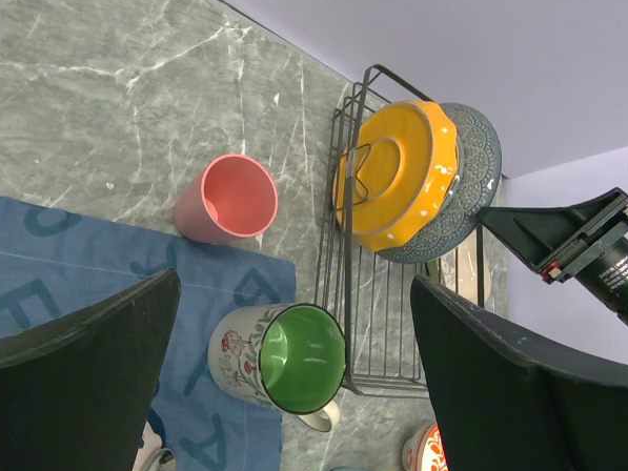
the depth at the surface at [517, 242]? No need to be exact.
about 16in

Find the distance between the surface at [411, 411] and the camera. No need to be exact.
about 24in

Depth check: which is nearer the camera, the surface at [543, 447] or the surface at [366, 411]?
the surface at [543, 447]

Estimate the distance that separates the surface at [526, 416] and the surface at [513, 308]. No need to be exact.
about 36in

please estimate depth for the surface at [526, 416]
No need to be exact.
about 3in

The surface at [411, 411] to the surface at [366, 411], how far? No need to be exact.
about 4in

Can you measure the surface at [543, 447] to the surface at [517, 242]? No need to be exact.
about 15in

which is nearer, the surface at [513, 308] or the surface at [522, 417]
the surface at [522, 417]

